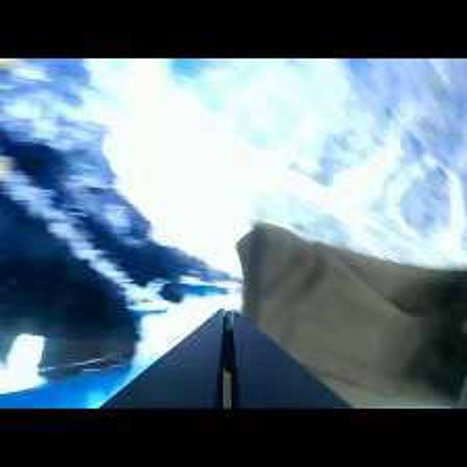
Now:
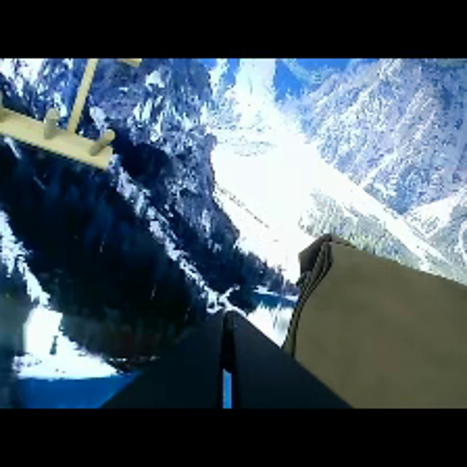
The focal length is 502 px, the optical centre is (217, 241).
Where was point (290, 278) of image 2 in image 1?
[223, 265]
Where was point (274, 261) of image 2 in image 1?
[203, 250]
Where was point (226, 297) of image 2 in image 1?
[157, 292]
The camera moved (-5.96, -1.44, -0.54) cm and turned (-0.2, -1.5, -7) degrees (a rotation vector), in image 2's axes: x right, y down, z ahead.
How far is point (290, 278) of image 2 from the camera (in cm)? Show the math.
Same point in image 1: (223, 265)
Lens distortion: small
Without the rotation = (223, 265) rotated by (0.2, 1.5, 7) degrees = (233, 265)
Parallax in x = 233 - 290 = -57 px
Pixels from centre = 233 - 217 = 16 px
Depth = (focal length * move right - pixels from centre * move ahead) / parallax = (502 * (-5.96) - 16 * (-0.54)) / (-57) = (-2991.92 - (-8.64)) / (-57) = -2983.28 / (-57) = 52.3 cm
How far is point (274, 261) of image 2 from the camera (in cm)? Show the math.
Same point in image 1: (203, 250)
Lens distortion: small
Without the rotation = (203, 250) rotated by (0.2, 1.5, 7) degrees = (215, 247)
Parallax in x = 215 - 274 = -59 px
Pixels from centre = 215 - 217 = -2 px
Depth = (focal length * move right - pixels from centre * move ahead) / parallax = (502 * (-5.96) - (-2) * (-0.54)) / (-59) = (-2991.92 - 1.08) / (-59) = -2993 / (-59) = 50.7 cm
